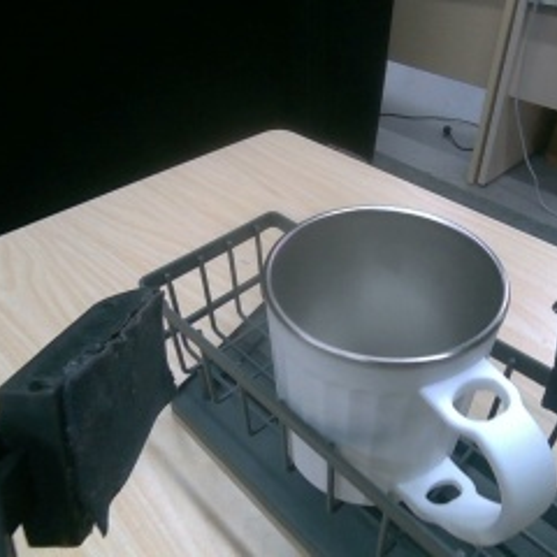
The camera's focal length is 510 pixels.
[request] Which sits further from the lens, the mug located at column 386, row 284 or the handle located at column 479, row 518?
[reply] The mug.
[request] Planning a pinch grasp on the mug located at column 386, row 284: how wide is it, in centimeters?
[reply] Approximately 7.0 centimetres.
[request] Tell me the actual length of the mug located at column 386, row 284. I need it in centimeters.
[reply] Approximately 12.6 centimetres.
